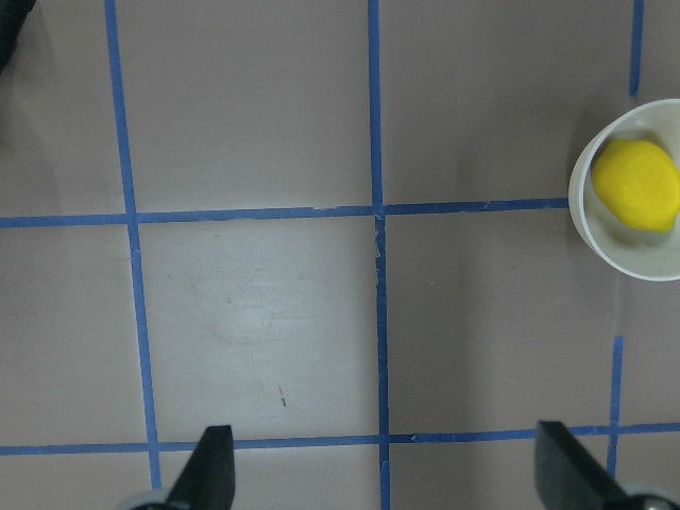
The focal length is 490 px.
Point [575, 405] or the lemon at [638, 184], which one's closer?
The lemon at [638, 184] is nearer.
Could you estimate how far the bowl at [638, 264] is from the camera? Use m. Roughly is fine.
That's 0.45 meters.
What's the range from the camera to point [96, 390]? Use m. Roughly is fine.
Point [96, 390] sits about 0.50 meters away.
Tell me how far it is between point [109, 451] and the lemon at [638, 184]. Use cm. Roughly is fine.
I'd say 57 centimeters.
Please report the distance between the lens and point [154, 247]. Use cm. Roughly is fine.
The depth is 48 centimeters.
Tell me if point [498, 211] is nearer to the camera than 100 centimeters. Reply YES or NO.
YES
